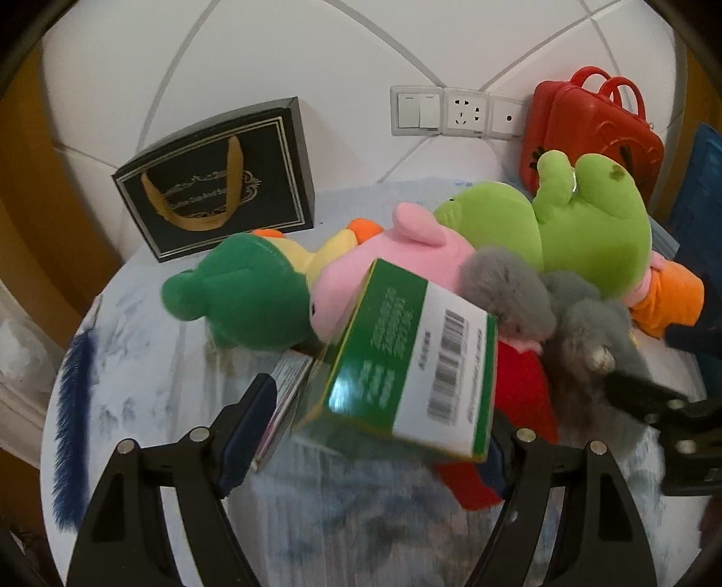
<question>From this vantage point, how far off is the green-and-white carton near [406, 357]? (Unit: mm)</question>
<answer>77</answer>
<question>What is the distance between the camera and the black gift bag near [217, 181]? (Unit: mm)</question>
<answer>290</answer>
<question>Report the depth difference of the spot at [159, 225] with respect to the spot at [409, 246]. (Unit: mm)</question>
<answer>169</answer>
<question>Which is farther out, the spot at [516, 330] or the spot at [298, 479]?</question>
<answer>spot at [298, 479]</answer>
